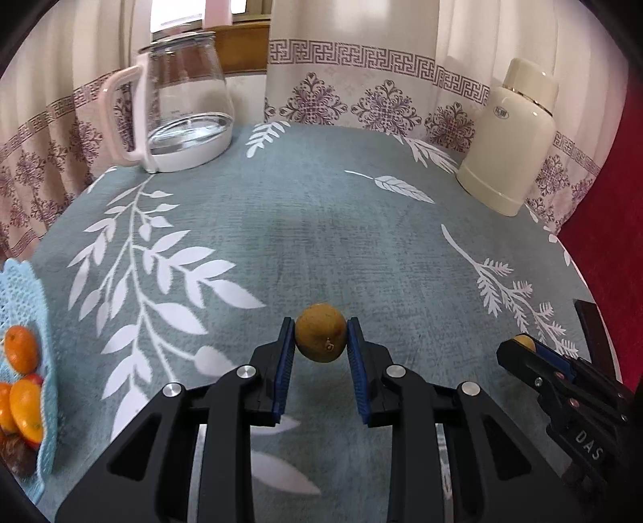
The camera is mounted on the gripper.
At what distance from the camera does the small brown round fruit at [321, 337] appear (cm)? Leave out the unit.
10.7
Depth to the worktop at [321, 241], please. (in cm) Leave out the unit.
20.3
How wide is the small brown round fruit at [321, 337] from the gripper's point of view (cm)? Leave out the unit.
2.4
